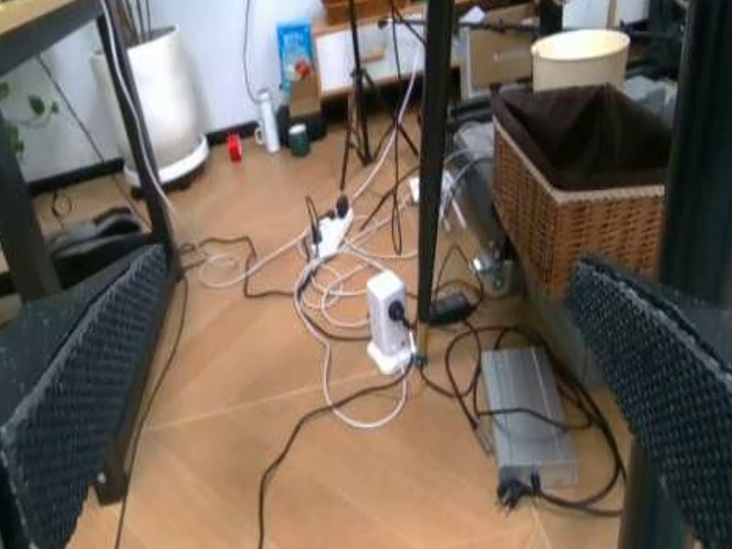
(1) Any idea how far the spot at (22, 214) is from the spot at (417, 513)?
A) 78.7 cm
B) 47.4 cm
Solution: A
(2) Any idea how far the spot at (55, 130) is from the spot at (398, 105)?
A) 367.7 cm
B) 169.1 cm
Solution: B
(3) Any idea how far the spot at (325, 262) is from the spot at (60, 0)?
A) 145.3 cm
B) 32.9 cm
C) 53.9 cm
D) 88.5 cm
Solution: D
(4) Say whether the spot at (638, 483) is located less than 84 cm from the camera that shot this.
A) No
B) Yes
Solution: B
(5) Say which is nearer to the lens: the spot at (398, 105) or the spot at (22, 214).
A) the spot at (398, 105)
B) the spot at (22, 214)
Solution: B
